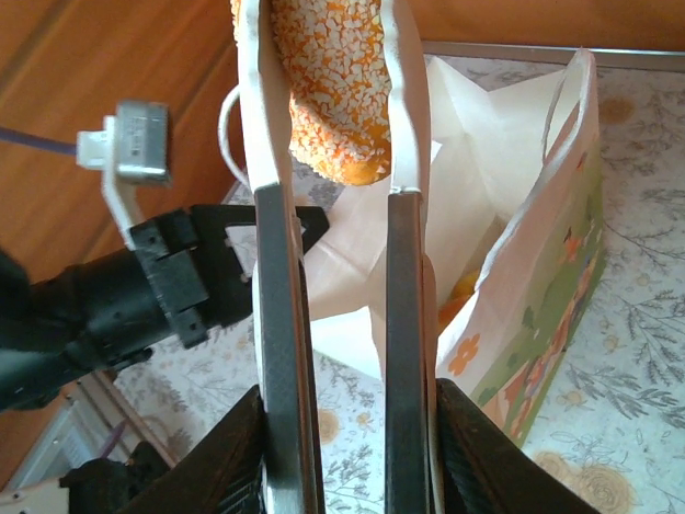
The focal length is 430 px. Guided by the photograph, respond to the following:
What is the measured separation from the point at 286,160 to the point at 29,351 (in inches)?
7.32

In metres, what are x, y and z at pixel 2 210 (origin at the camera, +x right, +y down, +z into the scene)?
(-0.455, -0.062, 0.565)

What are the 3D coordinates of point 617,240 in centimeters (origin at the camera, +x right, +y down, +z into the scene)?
(28.0, -1.7, 43.1)

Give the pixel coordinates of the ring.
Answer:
(329,81)

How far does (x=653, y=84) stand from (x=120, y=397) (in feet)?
2.764

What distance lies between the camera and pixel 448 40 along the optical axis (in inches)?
26.55

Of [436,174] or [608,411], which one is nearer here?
[436,174]

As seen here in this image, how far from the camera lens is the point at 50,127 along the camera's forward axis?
22.58 inches

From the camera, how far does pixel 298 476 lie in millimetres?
73

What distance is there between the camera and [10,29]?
20.14 inches

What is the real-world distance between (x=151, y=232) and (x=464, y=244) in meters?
0.293

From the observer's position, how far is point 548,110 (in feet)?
0.804

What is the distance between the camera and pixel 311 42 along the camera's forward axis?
0.117 meters

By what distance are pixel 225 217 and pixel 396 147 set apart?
0.155 m

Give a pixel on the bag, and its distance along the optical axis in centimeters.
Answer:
(537, 244), 23.6 centimeters

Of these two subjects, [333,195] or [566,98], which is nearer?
[566,98]

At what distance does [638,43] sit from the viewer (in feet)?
1.695

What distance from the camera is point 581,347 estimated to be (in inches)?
16.02

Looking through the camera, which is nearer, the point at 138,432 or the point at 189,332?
the point at 189,332
